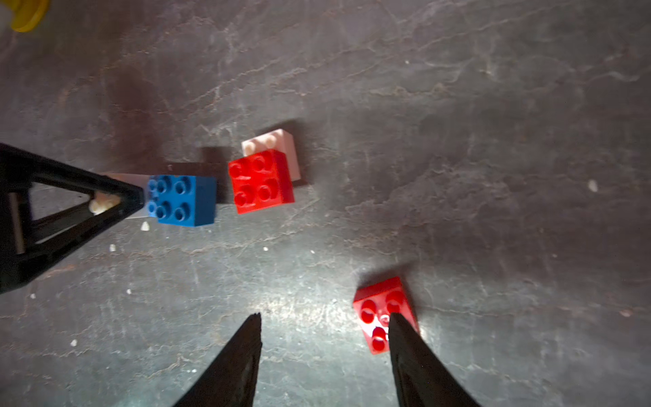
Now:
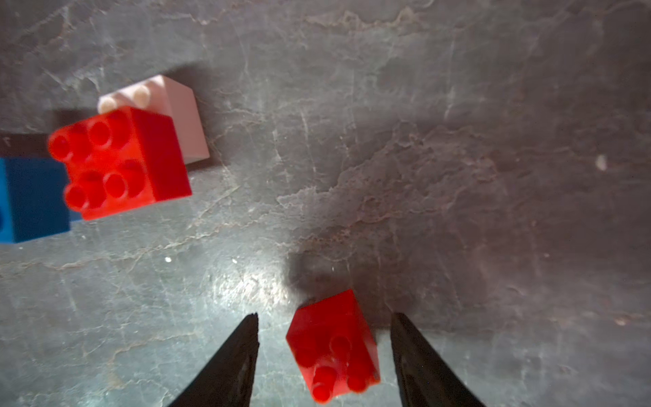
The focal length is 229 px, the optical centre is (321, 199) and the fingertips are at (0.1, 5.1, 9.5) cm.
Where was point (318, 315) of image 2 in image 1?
[374, 293]
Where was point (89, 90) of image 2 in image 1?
[225, 135]
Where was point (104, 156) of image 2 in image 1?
[258, 177]
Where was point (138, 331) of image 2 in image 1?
[239, 301]
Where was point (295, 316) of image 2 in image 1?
[356, 293]
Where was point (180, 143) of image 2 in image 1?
[289, 169]
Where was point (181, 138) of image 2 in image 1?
[289, 166]
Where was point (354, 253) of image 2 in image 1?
[401, 248]
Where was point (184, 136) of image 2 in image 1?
[290, 165]
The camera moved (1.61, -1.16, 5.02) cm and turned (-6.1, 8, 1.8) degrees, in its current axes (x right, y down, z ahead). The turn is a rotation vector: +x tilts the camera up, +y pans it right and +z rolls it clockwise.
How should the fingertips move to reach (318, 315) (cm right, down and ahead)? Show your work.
In image 1: (374, 293)
Lens distortion: small
With the camera's turn undone = (374, 293) rotated by (6.1, -8, -1.8) degrees = (342, 263)
Shift in y = 263 - 315 = -52 px
Pixels from centre = 263 - 199 = 64 px
Depth = (focal length · move down - pixels from centre · move ahead) / shift = (229 · (-1.16) - 64 · 5.02) / (-52) = (-265.64 - 321.28) / (-52) = -586.92 / (-52) = 11.3 cm
Right of the camera ≈ -0.1 cm
Down from the camera ≈ 5.4 cm
Offset = (right, down, depth) - fingertips = (-0.1, 5.4, 11.3) - (0.1, 5.1, 9.5) = (-0.2, 0.3, 1.8) cm
Would the fingertips close on that exact spot? maybe
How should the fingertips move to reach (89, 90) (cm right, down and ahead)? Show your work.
In image 1: (225, 135)
Lens distortion: small
With the camera's turn undone = (225, 135) rotated by (6.1, -8, -1.8) degrees = (177, 106)
Shift in x = 177 - 89 = 88 px
Pixels from centre = 177 - 321 = -144 px
Depth = (focal length · move right - pixels from centre · move ahead) / shift = (229 · 1.61 - (-144) · 5.02) / 88 = (368.69 - (-722.88)) / 88 = 1091.57 / 88 = 12.4 cm
Right of the camera ≈ -12.6 cm
Down from the camera ≈ -5.5 cm
Offset = (right, down, depth) - fingertips = (-12.6, -5.5, 12.4) - (0.1, 5.1, 9.5) = (-12.7, -10.6, 2.9) cm
Would the fingertips close on that exact spot? no
